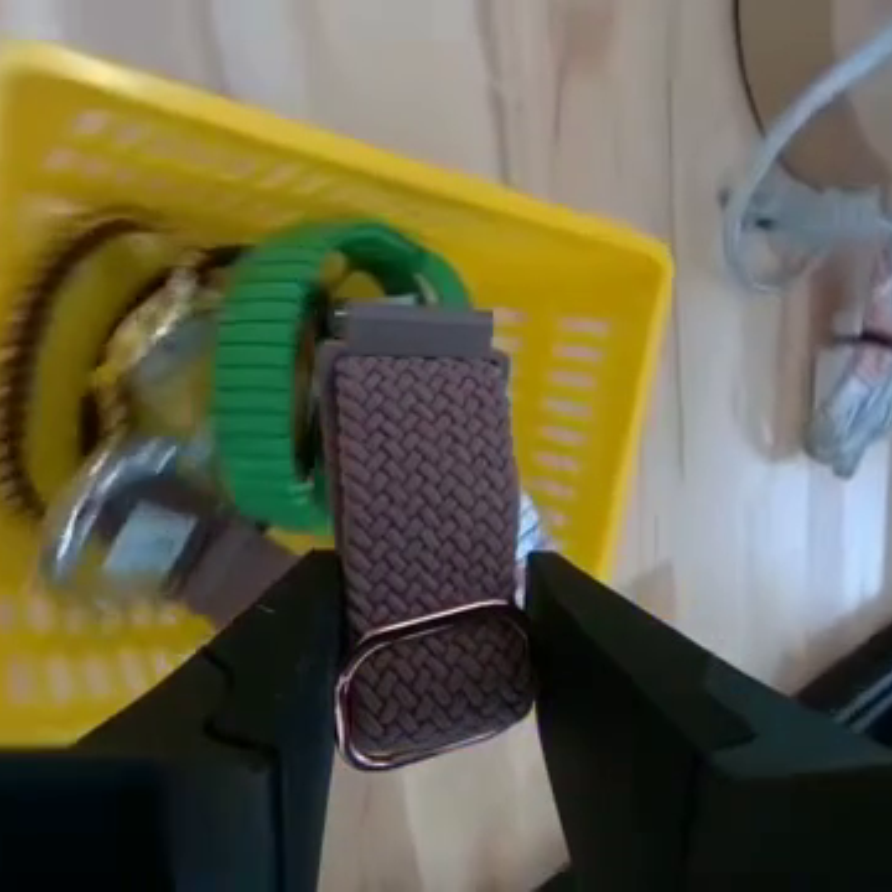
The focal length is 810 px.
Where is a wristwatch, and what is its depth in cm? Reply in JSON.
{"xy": [412, 370], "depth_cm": 10.0}
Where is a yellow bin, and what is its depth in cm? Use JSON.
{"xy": [92, 137], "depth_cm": 13.0}
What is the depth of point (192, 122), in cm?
12.9
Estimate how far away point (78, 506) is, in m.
0.150
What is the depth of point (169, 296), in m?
0.157
